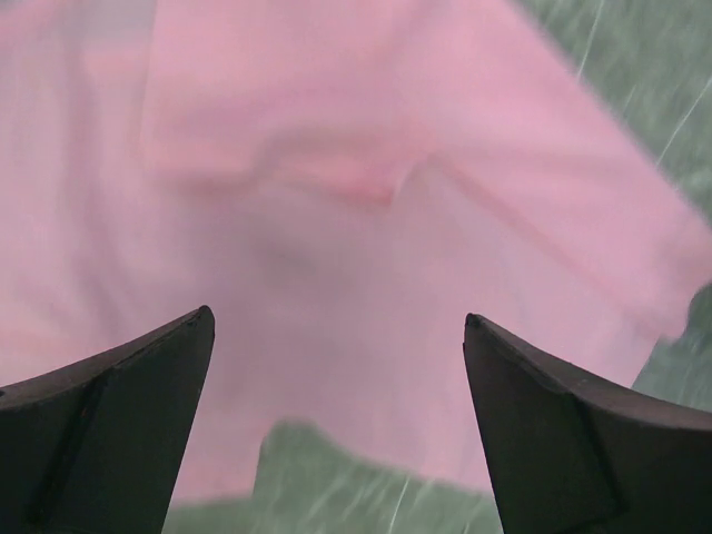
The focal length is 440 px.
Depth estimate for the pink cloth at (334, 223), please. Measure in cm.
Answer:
approximately 27.5cm
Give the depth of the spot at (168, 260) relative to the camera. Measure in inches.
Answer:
approximately 9.4in
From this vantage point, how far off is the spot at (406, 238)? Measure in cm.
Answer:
approximately 30.1cm
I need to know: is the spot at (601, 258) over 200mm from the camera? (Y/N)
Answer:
Y
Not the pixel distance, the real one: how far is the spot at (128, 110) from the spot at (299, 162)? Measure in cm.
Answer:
approximately 9.2cm
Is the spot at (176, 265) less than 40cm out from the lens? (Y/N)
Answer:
Y
